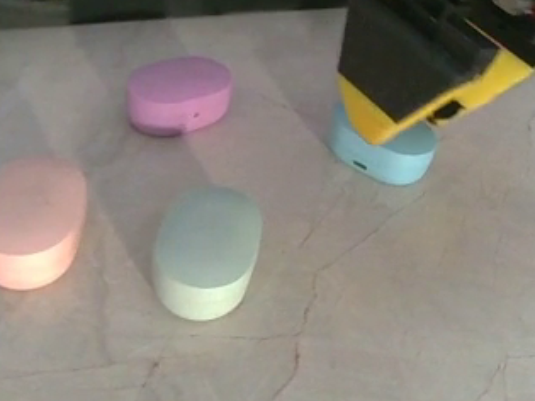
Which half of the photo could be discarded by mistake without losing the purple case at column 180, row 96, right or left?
right
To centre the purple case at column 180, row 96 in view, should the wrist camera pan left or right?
left
